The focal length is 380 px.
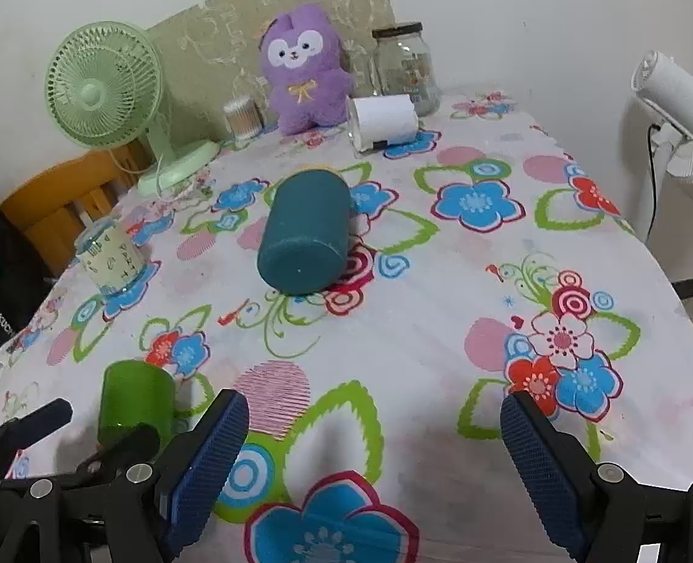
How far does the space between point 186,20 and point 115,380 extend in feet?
2.144

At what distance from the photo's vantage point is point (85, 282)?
0.421 meters

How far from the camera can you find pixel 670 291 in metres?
0.186

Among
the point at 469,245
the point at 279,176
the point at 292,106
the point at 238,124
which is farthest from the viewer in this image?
the point at 238,124

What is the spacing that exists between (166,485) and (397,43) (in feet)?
1.761

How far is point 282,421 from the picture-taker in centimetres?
20.4

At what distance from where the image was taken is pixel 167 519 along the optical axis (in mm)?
62

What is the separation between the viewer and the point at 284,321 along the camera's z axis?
0.265 metres

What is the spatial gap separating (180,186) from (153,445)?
0.494m

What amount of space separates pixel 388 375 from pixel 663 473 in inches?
6.41

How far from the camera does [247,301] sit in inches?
11.51

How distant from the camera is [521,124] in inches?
16.66

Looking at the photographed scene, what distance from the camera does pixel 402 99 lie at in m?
0.409

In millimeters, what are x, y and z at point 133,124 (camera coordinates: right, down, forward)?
(-338, -246, 488)

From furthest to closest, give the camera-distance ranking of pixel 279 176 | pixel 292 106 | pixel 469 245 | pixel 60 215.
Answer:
pixel 60 215 → pixel 292 106 → pixel 279 176 → pixel 469 245

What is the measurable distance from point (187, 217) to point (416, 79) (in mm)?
358

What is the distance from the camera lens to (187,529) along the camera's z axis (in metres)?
0.066

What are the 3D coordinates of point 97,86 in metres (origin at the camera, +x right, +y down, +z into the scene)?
(-0.371, -0.288, 0.410)

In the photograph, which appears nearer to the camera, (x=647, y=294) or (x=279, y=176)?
(x=647, y=294)

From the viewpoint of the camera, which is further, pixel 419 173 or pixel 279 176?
pixel 279 176

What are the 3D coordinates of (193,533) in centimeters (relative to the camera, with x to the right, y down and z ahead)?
(-3.7, 5.8, 6.8)

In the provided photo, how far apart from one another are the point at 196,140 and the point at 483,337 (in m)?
0.702

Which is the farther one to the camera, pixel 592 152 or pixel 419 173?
pixel 592 152
